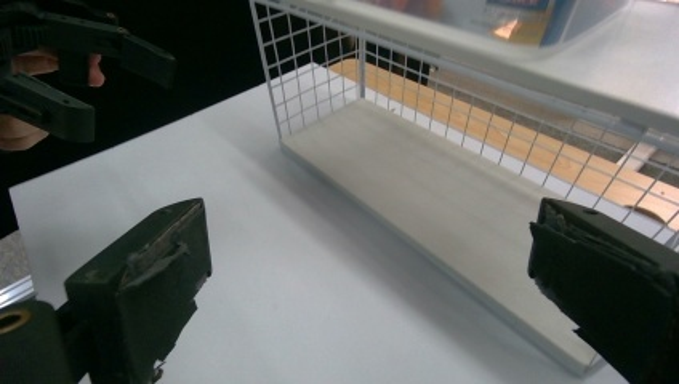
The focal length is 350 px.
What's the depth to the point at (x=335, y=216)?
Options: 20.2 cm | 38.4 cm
38.4 cm
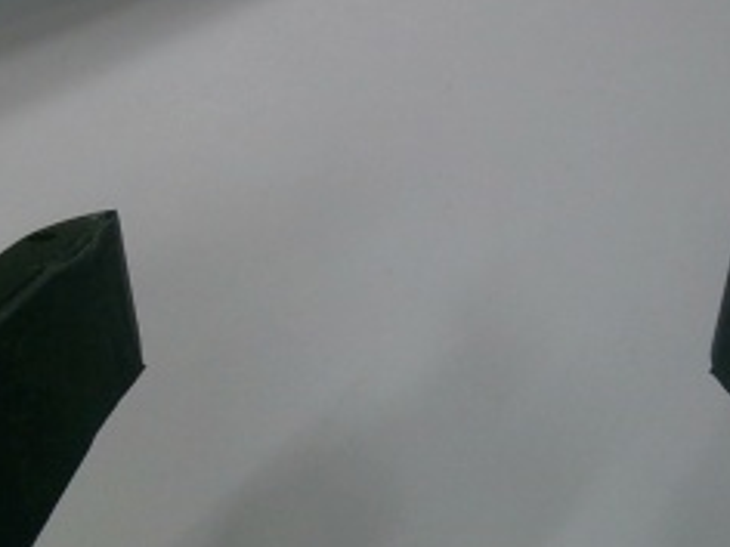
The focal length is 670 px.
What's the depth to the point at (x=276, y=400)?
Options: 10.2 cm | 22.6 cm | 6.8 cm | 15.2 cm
15.2 cm
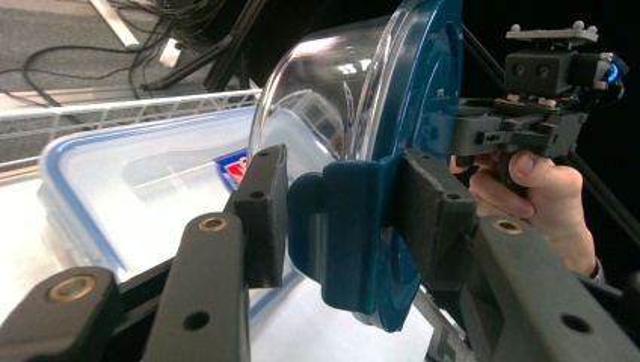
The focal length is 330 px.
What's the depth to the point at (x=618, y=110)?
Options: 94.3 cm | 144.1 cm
94.3 cm
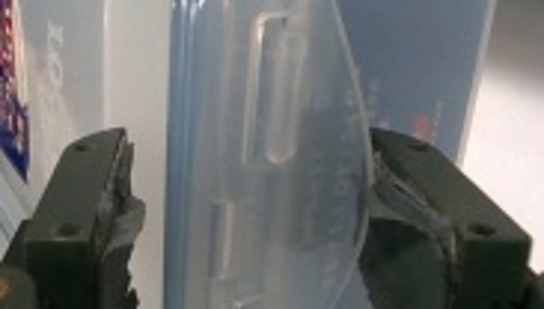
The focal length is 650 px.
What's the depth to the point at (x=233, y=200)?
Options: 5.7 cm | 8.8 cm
8.8 cm
